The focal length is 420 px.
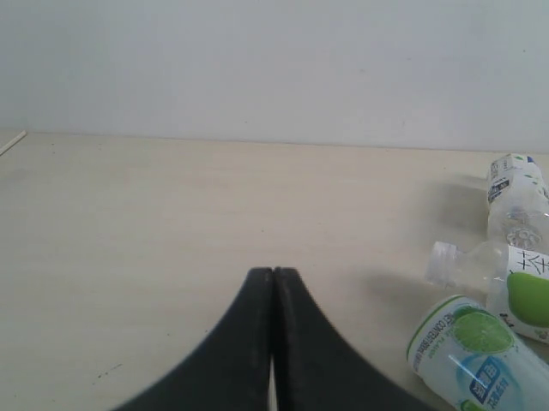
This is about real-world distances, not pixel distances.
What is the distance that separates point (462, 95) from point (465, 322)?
466 mm

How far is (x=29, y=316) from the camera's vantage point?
36.5 centimetres

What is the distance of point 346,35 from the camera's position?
23.72 inches

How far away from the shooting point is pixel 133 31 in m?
0.602

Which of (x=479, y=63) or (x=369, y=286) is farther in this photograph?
(x=479, y=63)

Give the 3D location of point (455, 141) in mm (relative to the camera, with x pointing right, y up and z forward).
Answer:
(300, 74, 697)

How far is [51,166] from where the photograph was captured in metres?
0.602

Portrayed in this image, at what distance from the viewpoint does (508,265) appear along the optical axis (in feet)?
1.232

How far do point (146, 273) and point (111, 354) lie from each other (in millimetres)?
93

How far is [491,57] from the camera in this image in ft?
2.029

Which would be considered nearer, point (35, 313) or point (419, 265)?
point (35, 313)

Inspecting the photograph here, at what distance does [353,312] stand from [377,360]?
0.050 meters

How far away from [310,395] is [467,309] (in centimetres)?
26.5

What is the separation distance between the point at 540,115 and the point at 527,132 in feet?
0.104

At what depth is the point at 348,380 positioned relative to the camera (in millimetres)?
66

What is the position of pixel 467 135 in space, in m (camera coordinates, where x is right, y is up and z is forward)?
(0.315, 0.083, 0.691)

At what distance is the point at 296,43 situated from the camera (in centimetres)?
60.9

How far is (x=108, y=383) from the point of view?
1.028 feet

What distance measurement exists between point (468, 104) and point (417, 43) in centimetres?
13.4

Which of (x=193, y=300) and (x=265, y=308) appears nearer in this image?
(x=265, y=308)

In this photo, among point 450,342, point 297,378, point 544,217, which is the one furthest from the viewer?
point 544,217

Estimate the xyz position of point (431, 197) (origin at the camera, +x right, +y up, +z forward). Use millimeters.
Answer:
(211, -14, 566)

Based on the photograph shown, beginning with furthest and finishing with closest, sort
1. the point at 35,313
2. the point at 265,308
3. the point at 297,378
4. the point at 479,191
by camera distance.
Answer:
1. the point at 479,191
2. the point at 35,313
3. the point at 265,308
4. the point at 297,378
